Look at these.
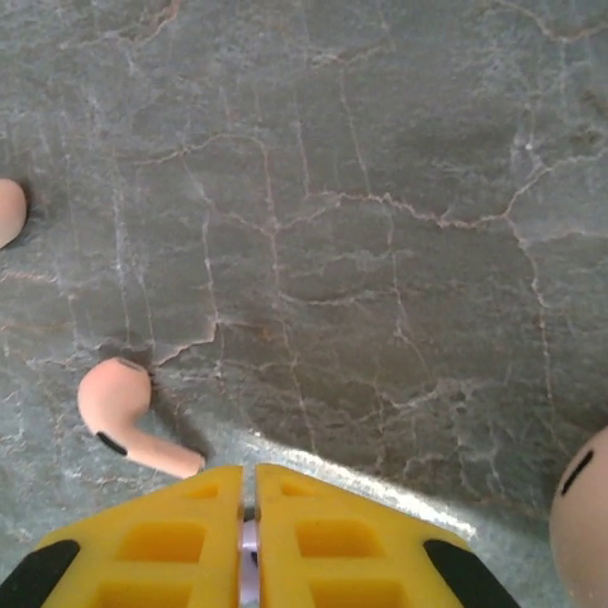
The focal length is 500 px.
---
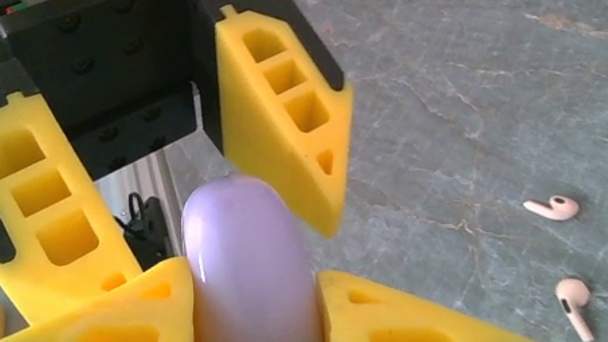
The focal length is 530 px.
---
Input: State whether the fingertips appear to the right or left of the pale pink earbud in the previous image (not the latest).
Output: right
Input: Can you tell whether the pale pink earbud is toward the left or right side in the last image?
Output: right
